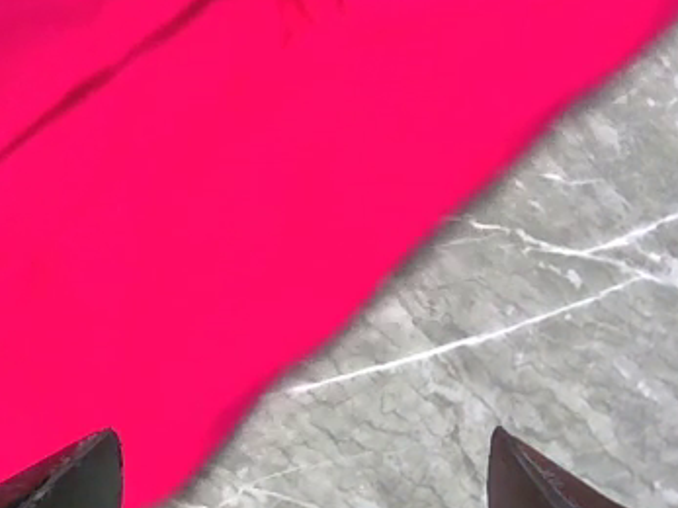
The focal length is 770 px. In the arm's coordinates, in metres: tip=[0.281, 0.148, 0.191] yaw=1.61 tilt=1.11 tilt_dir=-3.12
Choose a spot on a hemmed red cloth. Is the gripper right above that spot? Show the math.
Hemmed red cloth: pixel (127, 170)
Where the gripper would land: (305, 498)
Offset right in the picture ≈ -0.082 m
Offset up in the picture ≈ 0.145 m
Picture right, in the arm's axes = (cos(yaw), sin(yaw)) = (cos(1.61), sin(1.61)) = (-0.039, 0.999)
Picture up, in the arm's axes = (-sin(yaw), cos(yaw)) = (-0.999, -0.039)
Move = offset right · picture right + offset up · picture up = -0.082 · (-0.039, 0.999) + 0.145 · (-0.999, -0.039) = (-0.142, -0.088) m
Target = tip + move = (0.281, 0.148) + (-0.142, -0.088) = (0.139, 0.060) m
Length of the move = √((-0.142)² + (-0.088)²) = 0.167 m
Lined up (within 0.02 m)? 0.167 ≥ 0.02, so no
